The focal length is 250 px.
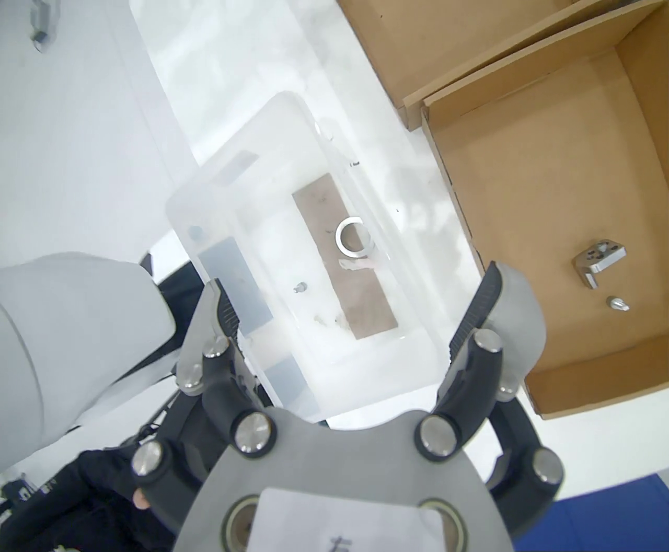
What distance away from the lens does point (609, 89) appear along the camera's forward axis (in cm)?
22.3

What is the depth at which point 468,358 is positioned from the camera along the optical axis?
0.251 ft

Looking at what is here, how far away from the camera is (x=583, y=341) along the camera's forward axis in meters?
0.266

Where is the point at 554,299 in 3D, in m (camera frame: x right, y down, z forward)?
(0.232, 0.038, 0.268)

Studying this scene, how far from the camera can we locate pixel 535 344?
0.270 ft

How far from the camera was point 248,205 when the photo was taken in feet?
1.158

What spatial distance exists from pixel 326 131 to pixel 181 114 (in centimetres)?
23.3

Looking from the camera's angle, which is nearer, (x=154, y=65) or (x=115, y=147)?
(x=154, y=65)

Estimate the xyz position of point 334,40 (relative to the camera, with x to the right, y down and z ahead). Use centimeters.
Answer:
(-1.0, -26.8, 28.8)

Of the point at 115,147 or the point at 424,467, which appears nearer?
the point at 424,467

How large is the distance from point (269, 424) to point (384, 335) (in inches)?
11.34

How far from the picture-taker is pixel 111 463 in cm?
69.8

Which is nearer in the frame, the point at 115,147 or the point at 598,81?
the point at 598,81

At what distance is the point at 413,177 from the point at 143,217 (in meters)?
1.610

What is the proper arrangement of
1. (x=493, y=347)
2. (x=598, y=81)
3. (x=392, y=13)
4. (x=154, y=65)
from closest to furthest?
(x=493, y=347), (x=598, y=81), (x=392, y=13), (x=154, y=65)

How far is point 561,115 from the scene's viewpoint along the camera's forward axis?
23.9 centimetres

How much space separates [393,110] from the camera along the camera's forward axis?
0.938 ft

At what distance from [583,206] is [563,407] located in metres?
0.200

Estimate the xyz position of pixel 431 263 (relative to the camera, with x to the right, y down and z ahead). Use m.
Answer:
(0.108, -0.002, 0.302)

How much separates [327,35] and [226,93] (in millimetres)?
154

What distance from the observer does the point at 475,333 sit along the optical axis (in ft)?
0.266

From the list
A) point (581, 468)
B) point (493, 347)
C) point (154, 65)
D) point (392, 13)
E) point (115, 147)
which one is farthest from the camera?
point (115, 147)

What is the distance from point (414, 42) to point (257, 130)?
0.648ft
